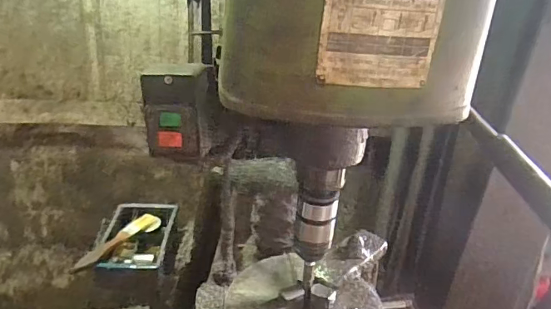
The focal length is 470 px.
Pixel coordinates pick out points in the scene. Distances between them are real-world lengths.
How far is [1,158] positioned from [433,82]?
1.383 meters

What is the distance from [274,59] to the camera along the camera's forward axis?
1.153ft

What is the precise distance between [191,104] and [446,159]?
1.222 meters

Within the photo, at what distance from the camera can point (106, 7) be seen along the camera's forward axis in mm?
1223

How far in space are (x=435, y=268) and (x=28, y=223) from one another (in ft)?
4.343

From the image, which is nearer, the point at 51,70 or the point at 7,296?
the point at 51,70

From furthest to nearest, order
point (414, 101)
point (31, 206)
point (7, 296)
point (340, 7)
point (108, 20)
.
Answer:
point (7, 296)
point (31, 206)
point (108, 20)
point (414, 101)
point (340, 7)

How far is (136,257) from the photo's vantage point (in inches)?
29.50

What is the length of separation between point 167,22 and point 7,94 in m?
0.448

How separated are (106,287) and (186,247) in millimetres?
1105

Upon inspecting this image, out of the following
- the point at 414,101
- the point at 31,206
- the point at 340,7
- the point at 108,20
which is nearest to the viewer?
the point at 340,7

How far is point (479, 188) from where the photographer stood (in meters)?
1.445

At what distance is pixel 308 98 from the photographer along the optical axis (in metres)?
0.357

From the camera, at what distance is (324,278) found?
0.617 m

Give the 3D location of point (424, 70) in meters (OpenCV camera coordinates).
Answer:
(0.112, -0.064, 0.356)

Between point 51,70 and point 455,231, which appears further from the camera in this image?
point 455,231

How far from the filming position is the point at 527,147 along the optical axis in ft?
3.414

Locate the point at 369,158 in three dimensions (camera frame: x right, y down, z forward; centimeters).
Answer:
(30.5, 1.2, 153.0)

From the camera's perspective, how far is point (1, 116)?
1.242 metres

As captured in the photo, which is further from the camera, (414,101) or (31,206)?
(31,206)

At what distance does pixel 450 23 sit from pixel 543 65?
0.737m

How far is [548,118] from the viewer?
1.014 meters

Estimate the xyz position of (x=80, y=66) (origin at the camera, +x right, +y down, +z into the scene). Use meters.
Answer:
(-0.536, -0.243, 1.300)
